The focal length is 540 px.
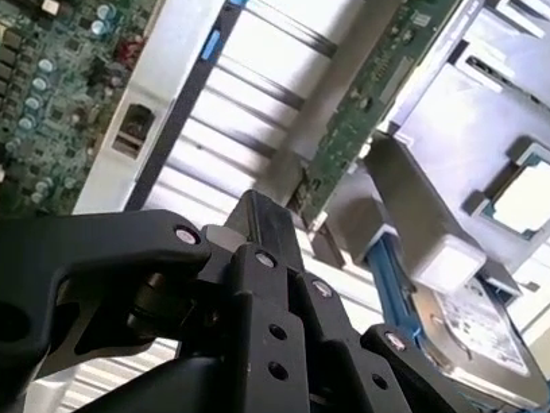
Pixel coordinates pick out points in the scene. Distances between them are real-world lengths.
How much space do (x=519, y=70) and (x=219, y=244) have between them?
0.987 ft

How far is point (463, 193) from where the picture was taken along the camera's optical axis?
0.394 metres

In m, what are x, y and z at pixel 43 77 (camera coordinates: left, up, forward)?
(0.141, 0.079, 0.321)

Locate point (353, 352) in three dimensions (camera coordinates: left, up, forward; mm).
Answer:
(-15, -27, 98)

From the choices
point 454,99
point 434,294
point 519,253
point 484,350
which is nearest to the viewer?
point 484,350

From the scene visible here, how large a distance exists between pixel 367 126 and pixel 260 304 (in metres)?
0.216

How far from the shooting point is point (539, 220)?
15.41 inches

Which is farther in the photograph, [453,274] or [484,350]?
[484,350]

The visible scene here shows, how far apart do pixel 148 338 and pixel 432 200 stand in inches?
8.48

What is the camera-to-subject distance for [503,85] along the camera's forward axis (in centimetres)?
34.2

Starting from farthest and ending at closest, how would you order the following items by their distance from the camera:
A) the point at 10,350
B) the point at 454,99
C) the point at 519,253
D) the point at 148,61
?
the point at 519,253 > the point at 454,99 > the point at 148,61 > the point at 10,350

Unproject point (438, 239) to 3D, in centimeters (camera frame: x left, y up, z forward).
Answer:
(-7.6, -1.6, 25.4)

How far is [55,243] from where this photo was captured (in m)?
0.086

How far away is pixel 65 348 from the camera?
89mm

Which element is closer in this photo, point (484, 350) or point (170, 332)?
point (170, 332)

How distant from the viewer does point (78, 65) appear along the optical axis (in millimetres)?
321

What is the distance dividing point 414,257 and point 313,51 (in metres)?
0.155

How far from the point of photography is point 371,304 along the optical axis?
17.64 inches

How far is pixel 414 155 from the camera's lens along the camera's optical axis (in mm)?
379

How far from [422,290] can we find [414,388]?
0.234 m

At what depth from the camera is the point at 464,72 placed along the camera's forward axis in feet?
1.084

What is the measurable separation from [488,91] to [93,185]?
0.271m

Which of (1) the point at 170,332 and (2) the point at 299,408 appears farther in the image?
(1) the point at 170,332
